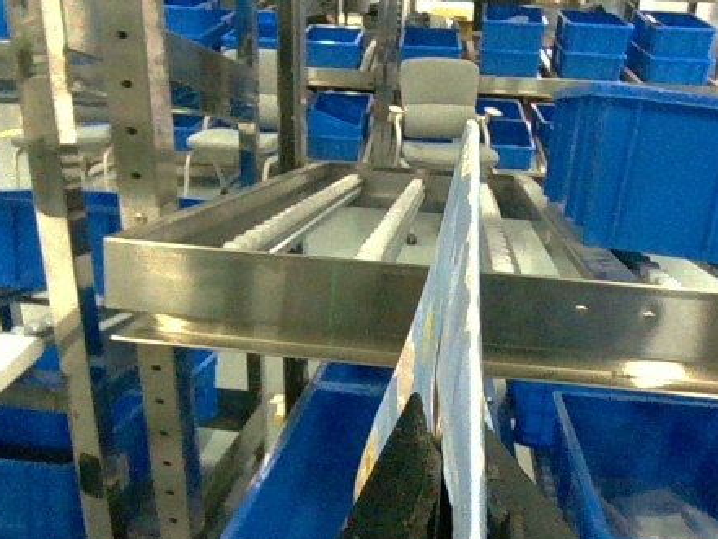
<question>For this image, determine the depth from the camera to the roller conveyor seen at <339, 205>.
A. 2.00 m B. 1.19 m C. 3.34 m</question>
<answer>B</answer>
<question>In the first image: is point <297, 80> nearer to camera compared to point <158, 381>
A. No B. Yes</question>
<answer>A</answer>
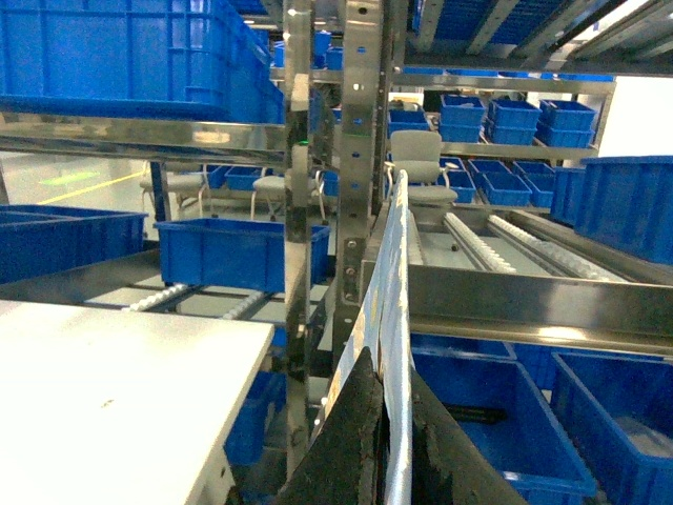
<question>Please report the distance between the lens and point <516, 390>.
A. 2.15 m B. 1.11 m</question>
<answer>B</answer>
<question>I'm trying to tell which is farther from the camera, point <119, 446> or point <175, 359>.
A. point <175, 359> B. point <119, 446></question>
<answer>A</answer>
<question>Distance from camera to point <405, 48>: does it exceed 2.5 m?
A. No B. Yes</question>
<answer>A</answer>
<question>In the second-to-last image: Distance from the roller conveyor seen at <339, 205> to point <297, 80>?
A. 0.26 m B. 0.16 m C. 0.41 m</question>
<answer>A</answer>
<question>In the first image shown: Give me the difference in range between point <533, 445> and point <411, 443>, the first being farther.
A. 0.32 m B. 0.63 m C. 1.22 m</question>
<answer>C</answer>
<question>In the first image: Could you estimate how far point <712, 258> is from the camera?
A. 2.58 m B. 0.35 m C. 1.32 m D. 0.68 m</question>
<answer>D</answer>
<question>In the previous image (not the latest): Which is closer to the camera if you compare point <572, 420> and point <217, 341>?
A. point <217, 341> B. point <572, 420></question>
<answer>A</answer>
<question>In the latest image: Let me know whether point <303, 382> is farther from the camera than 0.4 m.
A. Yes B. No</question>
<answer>A</answer>
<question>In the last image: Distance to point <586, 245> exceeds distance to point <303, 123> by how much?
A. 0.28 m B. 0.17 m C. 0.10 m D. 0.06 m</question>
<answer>A</answer>
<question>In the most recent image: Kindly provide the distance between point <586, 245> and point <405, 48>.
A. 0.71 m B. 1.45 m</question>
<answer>A</answer>
